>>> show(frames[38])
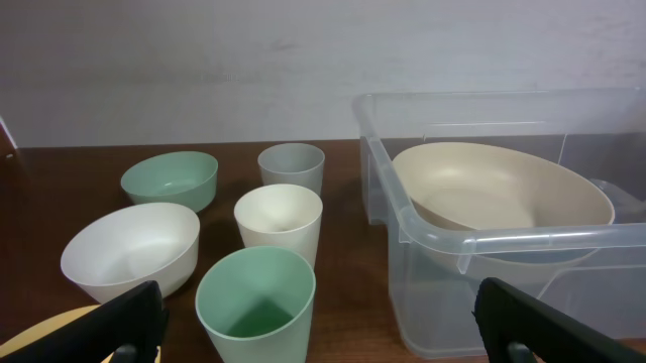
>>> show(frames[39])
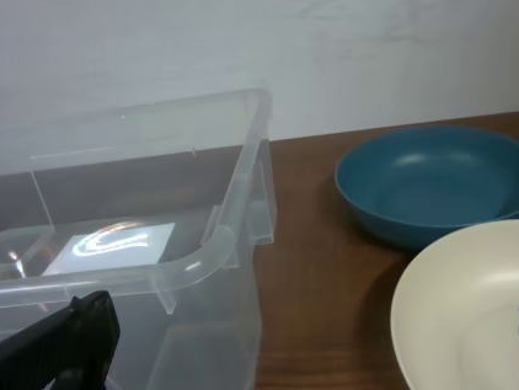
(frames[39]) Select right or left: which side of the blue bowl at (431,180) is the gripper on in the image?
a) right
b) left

b

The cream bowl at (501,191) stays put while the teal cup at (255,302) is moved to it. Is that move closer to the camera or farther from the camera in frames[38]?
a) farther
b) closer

a

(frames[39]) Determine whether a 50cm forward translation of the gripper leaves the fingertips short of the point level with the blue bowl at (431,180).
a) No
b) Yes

a

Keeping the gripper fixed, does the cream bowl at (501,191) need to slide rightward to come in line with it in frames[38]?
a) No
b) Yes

a

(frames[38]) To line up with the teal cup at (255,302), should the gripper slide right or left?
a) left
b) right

a

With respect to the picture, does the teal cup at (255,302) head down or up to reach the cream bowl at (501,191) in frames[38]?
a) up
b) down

a

